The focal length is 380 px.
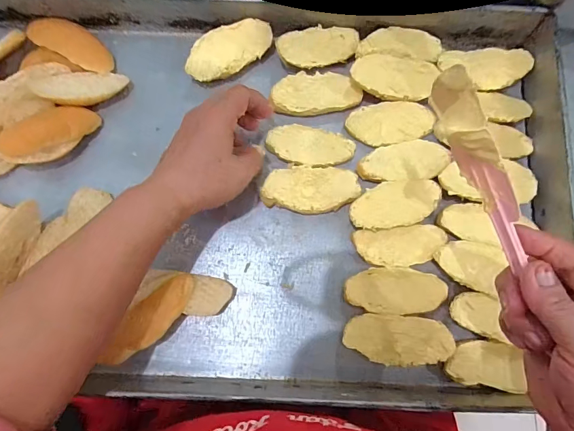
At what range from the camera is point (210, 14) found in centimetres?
39.3

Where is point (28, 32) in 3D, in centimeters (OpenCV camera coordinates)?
(-26.6, -18.9, 40.0)

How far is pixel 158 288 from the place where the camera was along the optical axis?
33.8 cm

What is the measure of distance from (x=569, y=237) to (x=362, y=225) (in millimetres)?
177

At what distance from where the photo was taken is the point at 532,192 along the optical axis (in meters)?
0.36

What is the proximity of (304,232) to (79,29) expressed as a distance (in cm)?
32.4

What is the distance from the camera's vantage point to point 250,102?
0.33 m

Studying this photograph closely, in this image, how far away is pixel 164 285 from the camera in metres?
0.34

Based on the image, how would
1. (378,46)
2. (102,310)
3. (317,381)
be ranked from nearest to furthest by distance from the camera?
(102,310)
(317,381)
(378,46)

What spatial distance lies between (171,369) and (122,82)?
0.29 m

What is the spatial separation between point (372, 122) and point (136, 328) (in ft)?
0.96

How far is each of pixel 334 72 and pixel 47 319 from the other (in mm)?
337

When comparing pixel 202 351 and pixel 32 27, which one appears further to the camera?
pixel 32 27

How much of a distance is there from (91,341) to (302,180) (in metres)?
0.22

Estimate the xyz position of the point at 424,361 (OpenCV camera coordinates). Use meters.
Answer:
(0.119, 0.127, 0.331)

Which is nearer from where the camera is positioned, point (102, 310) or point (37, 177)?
point (102, 310)

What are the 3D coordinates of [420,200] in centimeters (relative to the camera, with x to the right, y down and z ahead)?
(12.6, -1.4, 35.9)

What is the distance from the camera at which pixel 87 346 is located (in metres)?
0.25

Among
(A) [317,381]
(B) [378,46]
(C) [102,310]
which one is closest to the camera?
(C) [102,310]

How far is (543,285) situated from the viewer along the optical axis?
220 millimetres

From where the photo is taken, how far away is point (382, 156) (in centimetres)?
38.1

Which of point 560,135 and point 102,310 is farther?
point 560,135

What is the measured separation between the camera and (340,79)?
0.40 meters
